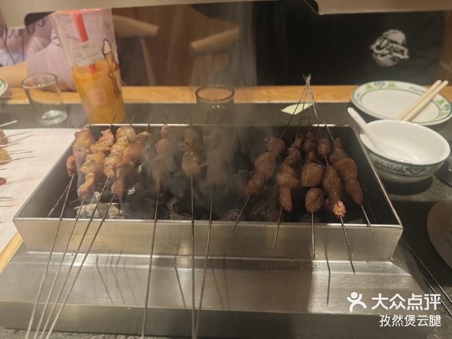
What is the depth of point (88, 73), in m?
0.53
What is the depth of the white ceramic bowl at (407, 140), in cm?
46.2
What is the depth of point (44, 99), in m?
0.59
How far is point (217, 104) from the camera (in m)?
0.53
